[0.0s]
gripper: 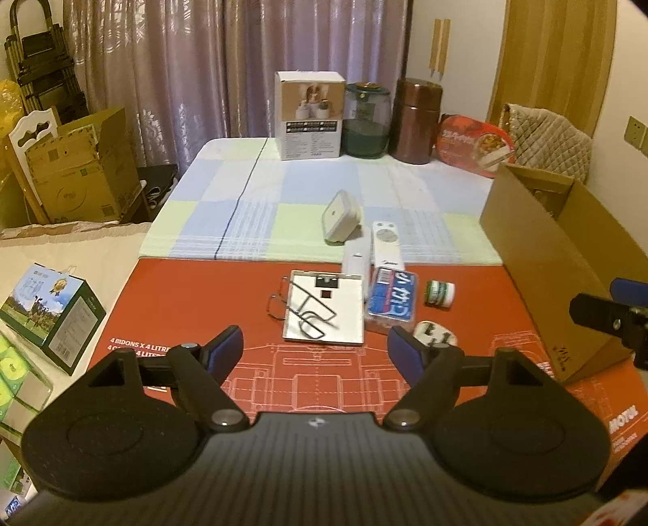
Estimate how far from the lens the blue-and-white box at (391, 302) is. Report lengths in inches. about 13.1in
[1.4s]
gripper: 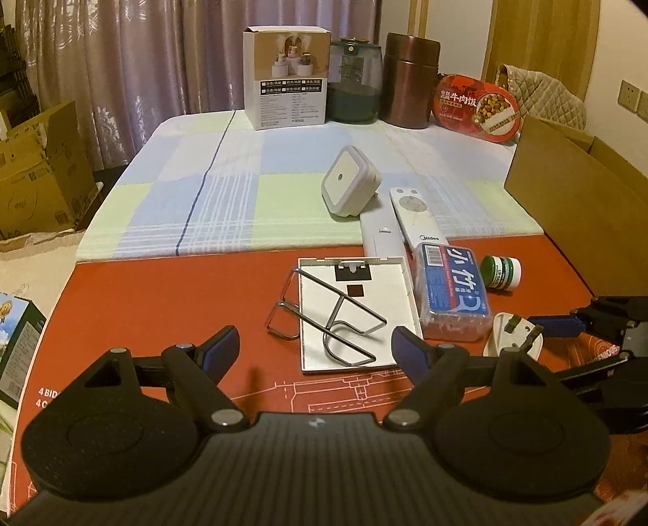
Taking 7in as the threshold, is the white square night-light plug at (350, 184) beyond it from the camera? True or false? true
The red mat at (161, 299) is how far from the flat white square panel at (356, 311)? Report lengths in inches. about 6.3in
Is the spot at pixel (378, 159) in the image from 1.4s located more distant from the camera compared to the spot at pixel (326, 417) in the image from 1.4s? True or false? true
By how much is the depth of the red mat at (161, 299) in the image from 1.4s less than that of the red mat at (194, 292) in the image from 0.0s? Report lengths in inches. 5.5in
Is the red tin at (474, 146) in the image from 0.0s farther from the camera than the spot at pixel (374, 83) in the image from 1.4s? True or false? true
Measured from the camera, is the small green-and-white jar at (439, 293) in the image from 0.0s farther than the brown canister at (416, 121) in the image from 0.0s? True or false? false
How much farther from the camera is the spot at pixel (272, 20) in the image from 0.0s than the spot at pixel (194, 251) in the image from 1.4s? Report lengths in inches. 32.4in
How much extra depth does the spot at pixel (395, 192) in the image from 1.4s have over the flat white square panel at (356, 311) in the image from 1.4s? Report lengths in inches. about 4.7in
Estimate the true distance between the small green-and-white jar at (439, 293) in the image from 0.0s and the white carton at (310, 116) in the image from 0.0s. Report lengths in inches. about 17.4in
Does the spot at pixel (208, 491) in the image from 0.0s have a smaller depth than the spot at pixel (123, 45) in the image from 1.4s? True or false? true
